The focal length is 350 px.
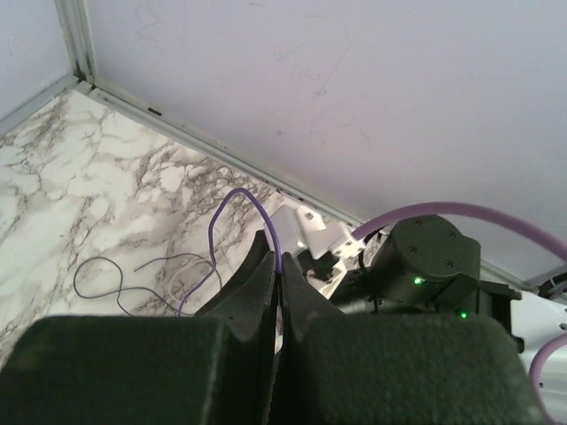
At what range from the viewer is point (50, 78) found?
641 mm

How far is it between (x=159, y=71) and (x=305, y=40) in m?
0.298

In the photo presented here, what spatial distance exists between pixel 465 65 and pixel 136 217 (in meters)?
0.520

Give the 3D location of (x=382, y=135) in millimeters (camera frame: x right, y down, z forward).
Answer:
(165, -131, 575)

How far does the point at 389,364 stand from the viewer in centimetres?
3.1

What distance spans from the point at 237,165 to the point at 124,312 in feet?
1.090

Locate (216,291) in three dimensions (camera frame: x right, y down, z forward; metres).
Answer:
(-0.100, 0.118, 0.524)

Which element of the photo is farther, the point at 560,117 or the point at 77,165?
the point at 77,165

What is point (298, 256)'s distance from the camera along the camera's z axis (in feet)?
0.755

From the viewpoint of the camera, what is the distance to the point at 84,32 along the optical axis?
0.626 m

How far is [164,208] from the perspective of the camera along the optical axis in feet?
1.867

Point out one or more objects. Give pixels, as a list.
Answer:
- purple wire (240, 189)

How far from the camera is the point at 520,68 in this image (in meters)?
0.428

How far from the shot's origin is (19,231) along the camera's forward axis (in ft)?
1.598

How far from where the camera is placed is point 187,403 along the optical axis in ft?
0.095

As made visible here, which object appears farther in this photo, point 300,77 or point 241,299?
point 300,77

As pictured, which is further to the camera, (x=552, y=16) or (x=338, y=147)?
(x=338, y=147)

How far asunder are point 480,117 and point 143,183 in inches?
20.93
